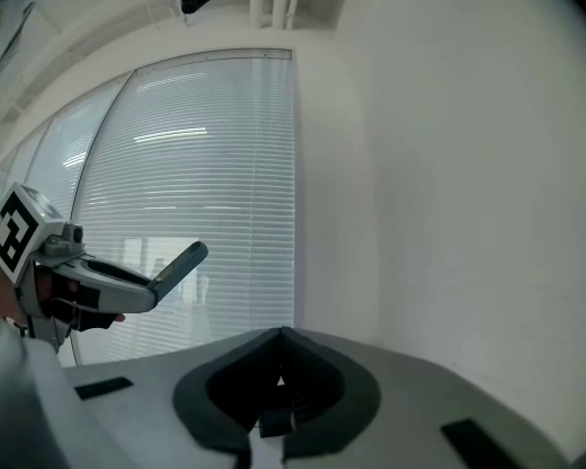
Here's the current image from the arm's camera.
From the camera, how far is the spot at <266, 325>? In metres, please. 0.511 meters
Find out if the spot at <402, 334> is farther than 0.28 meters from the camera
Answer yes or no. yes
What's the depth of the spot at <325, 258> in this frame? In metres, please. 0.548 meters
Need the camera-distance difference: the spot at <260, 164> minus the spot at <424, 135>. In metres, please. 0.236 meters
